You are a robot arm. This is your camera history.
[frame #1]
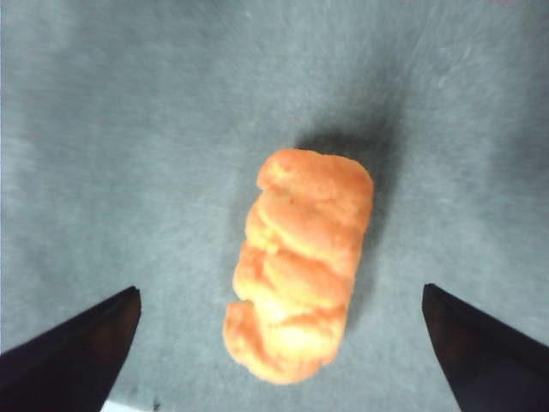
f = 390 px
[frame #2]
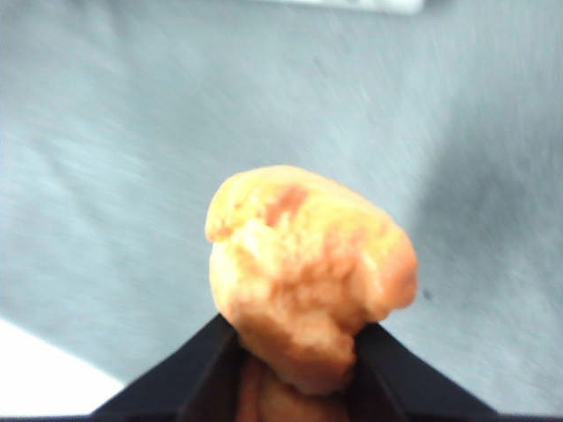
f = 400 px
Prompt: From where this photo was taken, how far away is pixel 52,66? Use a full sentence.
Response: Relative to the camera, pixel 52,66 sits at a depth of 36.9 cm.

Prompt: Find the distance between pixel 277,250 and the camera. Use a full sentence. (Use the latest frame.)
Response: Pixel 277,250 has a depth from the camera of 8.6 cm.

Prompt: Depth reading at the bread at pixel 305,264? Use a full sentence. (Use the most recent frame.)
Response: The range from the camera to the bread at pixel 305,264 is 8.5 cm.

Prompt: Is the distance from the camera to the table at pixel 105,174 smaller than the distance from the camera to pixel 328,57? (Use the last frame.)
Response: No.

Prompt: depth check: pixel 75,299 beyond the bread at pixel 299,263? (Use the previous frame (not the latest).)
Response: Yes.

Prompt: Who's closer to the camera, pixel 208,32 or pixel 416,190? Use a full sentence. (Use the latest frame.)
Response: Of pixel 416,190 and pixel 208,32, the one nearer the lens is pixel 416,190.

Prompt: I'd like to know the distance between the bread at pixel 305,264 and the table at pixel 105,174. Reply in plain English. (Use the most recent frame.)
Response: Straight-line distance, the bread at pixel 305,264 to the table at pixel 105,174: 29.2 cm.

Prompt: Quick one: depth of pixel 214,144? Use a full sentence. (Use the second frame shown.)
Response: The distance from the camera to pixel 214,144 comes out to 30.4 cm.

